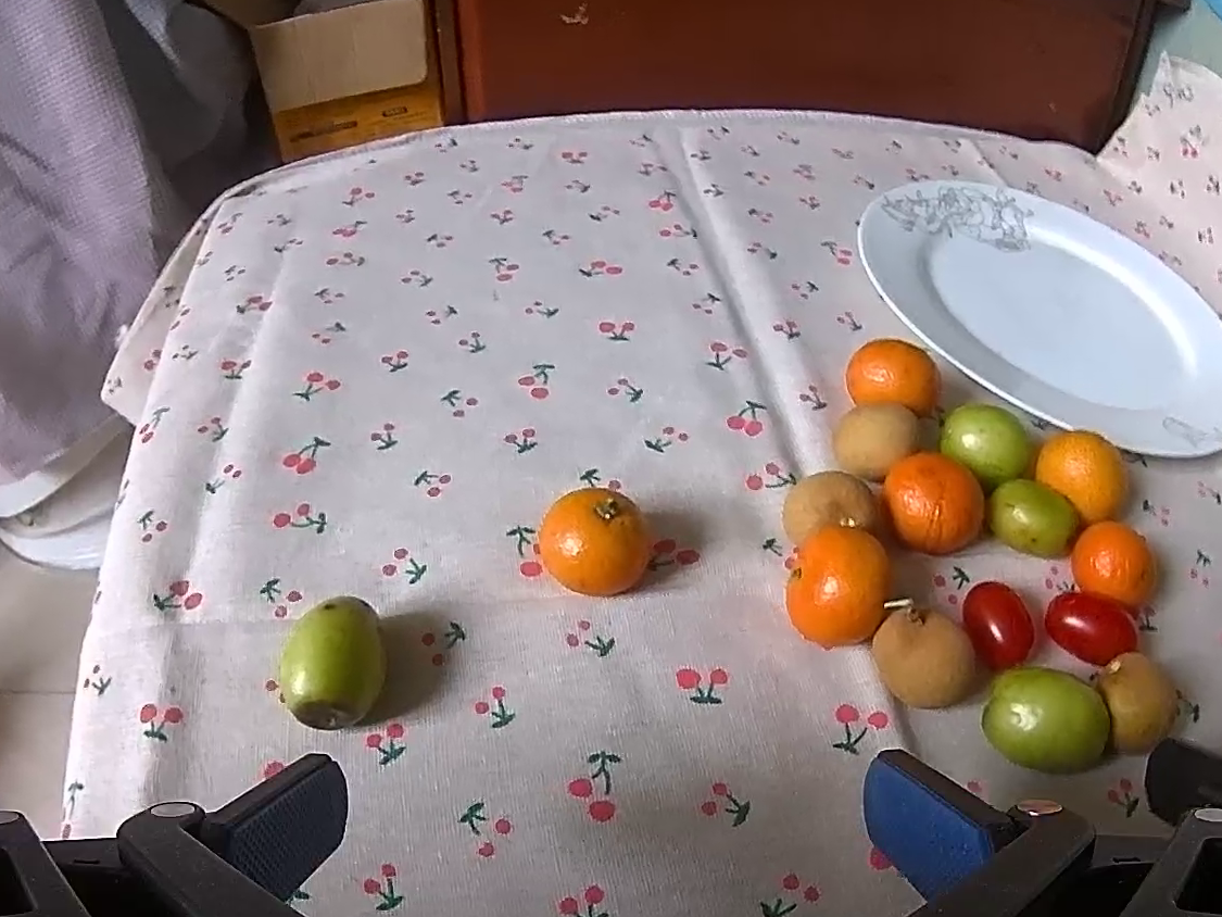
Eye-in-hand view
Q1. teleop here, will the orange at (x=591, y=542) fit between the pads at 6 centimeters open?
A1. yep

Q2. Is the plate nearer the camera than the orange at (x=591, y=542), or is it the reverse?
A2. the orange

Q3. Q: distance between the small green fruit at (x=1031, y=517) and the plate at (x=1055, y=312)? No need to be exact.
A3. 15 centimeters

